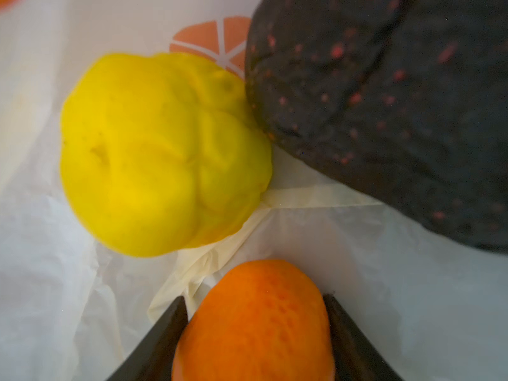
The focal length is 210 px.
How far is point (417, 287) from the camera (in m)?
0.081
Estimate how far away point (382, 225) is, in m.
0.083
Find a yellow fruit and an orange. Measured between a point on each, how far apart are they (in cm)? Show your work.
Yellow fruit: at (166, 163), depth ≈ 5.5 cm
Orange: at (257, 332), depth ≈ 6.7 cm
Difference across the image ≈ 5.4 cm
Depth difference = 6.7 − 5.5 = 1.2 cm
Straight-line distance = √(difference across the image² + depth difference²) = √(5.4² + 1.2²) = 5.5 cm
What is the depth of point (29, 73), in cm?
19.5
